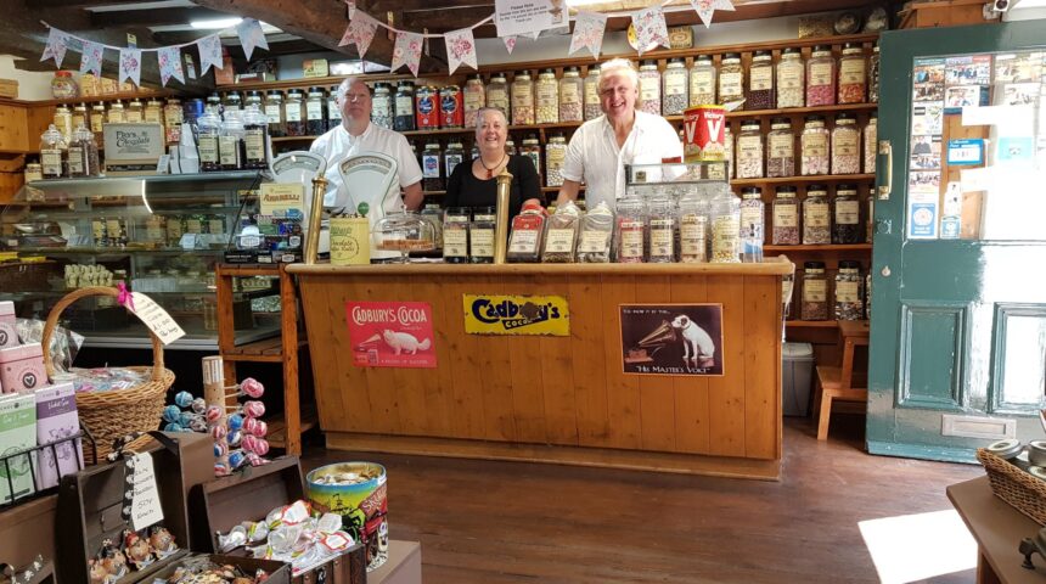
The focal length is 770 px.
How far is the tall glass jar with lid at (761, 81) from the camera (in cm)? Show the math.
Endpoints: (761, 51), (759, 110)
Real size ~ 37.3 cm
Size in pixels = sqrt((761 - 759)**2 + (110 - 51)**2) = 59 px
Distance from the camera = focal length * real size / size in pixels = 770 * 37.3 / 59 = 486.8 cm
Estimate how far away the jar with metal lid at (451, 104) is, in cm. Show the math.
Endpoints: (451, 85), (452, 128)
Real size ~ 30.0 cm
Size in pixels = sqrt((452 - 451)**2 + (128 - 85)**2) = 43 px
Distance from the camera = focal length * real size / size in pixels = 770 * 30.0 / 43 = 537.2 cm
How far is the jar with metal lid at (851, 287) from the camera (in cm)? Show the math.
Endpoints: (848, 260), (848, 320)
Real size ~ 36.5 cm
Size in pixels = 320 - 260 = 60 px
Distance from the camera = focal length * real size / size in pixels = 770 * 36.5 / 60 = 468.4 cm
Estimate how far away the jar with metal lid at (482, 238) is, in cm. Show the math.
Endpoints: (484, 207), (480, 263)
Real size ~ 24.9 cm
Size in pixels = sqrt((484 - 480)**2 + (263 - 207)**2) = 56 px
Distance from the camera = focal length * real size / size in pixels = 770 * 24.9 / 56 = 342.4 cm
